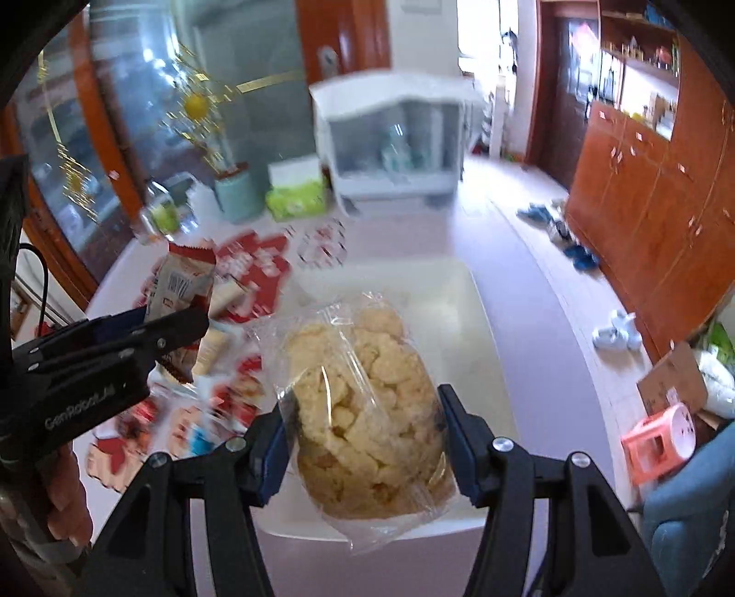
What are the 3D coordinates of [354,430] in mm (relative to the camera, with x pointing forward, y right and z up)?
(89, -5, -38)

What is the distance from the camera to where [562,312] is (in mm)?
390

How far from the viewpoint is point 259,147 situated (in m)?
0.59

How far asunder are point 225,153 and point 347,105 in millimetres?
418

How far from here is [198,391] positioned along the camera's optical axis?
30.7cm

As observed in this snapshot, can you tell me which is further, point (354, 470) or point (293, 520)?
point (293, 520)

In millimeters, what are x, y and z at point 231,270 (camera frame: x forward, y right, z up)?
(515, -277, 91)

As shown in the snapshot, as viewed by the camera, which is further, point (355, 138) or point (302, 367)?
point (355, 138)

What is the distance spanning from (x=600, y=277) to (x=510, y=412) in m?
1.83

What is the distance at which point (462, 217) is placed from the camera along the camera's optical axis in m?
0.56

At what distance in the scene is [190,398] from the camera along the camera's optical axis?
35.0cm

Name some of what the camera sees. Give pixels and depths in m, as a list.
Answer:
- white bin (464, 322): 0.370 m

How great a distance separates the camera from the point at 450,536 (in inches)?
9.03

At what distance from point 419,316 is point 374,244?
0.19 meters

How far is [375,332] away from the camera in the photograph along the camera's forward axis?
11.1cm

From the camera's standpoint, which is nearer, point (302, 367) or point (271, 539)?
point (302, 367)

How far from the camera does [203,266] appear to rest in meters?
0.14

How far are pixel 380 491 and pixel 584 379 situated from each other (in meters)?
0.39
